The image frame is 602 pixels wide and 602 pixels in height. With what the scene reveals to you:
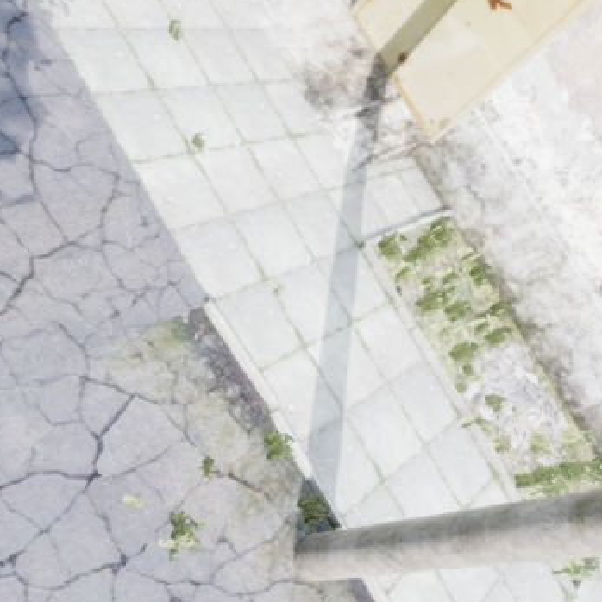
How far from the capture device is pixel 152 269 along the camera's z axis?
20.9 ft

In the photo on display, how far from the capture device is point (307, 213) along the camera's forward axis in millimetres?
8438

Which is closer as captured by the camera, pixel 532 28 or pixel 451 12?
pixel 532 28

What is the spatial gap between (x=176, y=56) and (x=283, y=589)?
23.8 ft

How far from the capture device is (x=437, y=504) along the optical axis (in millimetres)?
7326

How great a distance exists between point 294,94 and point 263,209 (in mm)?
2664

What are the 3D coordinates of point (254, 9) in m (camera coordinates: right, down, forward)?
(-0.86, -4.78, 9.94)

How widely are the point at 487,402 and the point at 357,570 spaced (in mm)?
4576

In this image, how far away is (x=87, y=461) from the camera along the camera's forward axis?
16.1 ft

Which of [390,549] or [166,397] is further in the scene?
[166,397]

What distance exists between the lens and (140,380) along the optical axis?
221 inches

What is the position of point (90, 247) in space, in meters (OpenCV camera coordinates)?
(-2.35, -0.57, 6.01)

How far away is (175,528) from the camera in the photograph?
16.3 ft

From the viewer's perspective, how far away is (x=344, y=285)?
8.19 meters

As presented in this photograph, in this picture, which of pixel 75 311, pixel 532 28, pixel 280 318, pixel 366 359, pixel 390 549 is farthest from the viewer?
pixel 532 28

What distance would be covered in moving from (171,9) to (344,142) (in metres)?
3.29

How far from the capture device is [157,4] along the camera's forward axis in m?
8.55

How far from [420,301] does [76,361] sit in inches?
212

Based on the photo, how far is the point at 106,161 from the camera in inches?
263

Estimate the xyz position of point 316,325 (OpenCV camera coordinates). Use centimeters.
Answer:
(17, 36, 751)

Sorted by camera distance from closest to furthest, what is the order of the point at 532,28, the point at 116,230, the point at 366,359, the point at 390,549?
the point at 390,549 → the point at 116,230 → the point at 366,359 → the point at 532,28

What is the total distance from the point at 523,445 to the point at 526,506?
5428mm

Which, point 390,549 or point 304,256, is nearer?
point 390,549
